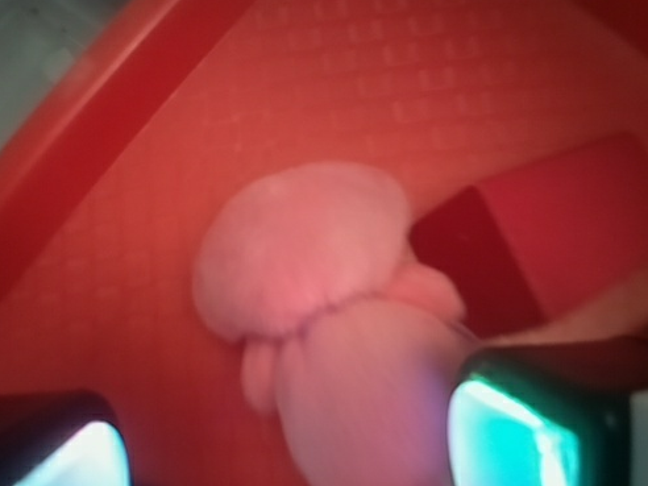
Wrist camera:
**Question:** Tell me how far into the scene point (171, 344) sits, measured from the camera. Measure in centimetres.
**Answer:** ~10.3 cm.

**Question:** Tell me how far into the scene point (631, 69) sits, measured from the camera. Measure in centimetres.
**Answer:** ~12.1 cm.

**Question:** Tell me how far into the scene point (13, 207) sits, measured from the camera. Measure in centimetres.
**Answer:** ~9.9 cm.

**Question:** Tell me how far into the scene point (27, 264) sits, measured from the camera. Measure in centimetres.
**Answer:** ~10.7 cm.

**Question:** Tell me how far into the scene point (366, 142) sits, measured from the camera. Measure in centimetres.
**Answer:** ~11.4 cm.

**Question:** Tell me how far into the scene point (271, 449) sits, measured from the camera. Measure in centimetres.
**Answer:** ~9.7 cm.

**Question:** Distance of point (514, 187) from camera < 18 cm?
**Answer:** Yep.

